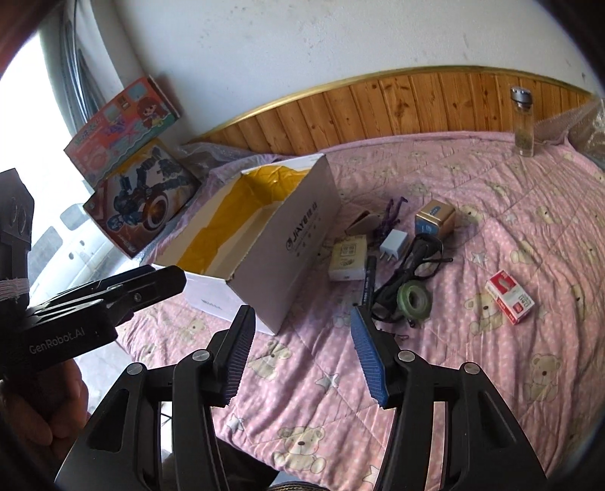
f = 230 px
Prompt: The point at (399, 279) is it farther from camera than the point at (267, 155)? Yes or no?
Response: no

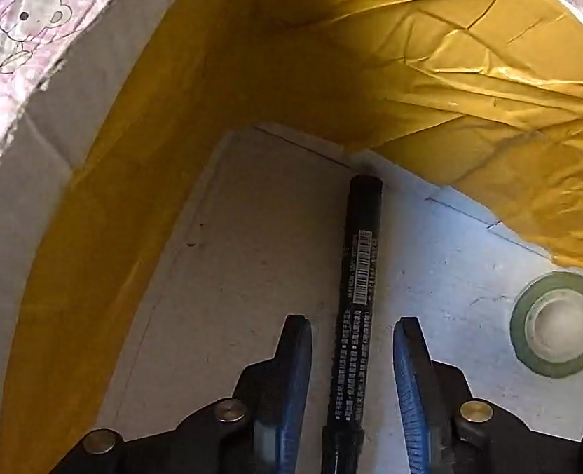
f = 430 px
Prompt: The point at (430, 381) is it farther from camera than the point at (417, 165)? Yes or no?
Response: no

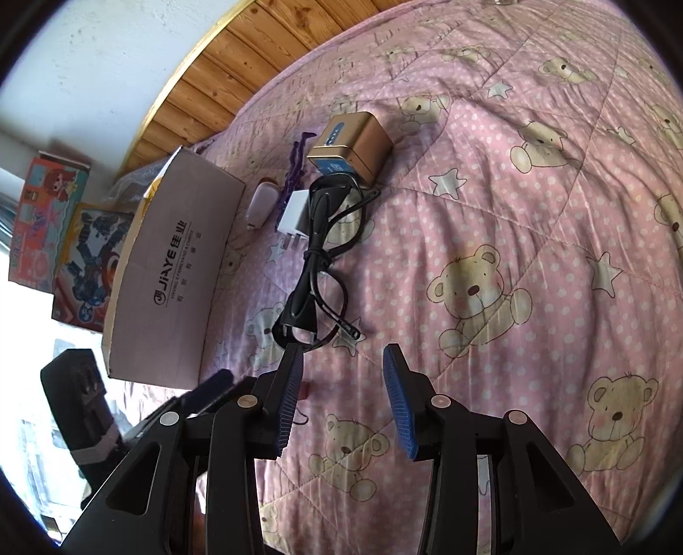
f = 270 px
Prompt: The point at (226, 192) is it farther from camera than the point at (452, 436)? Yes or no?
Response: yes

